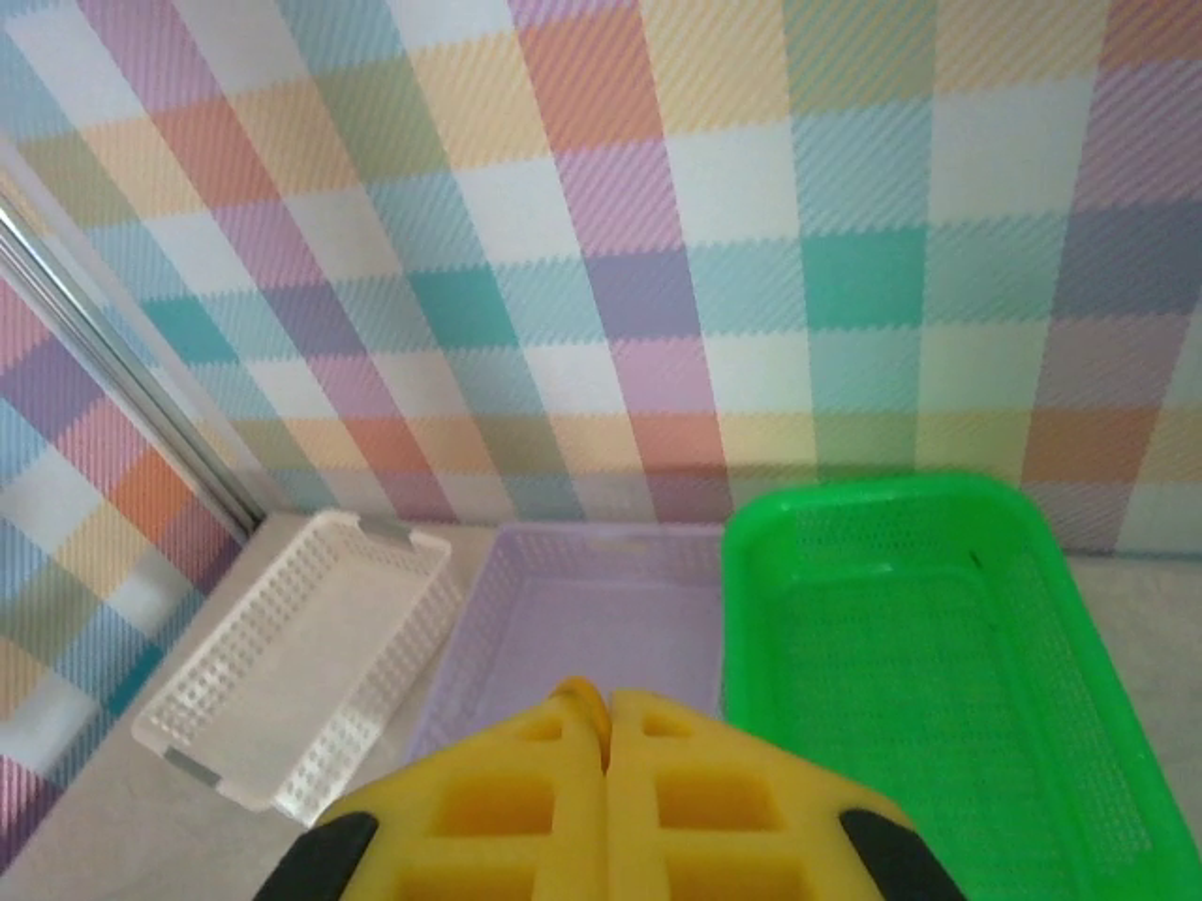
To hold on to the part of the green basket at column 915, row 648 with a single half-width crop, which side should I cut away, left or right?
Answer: left
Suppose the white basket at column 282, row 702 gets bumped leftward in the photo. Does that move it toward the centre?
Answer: no
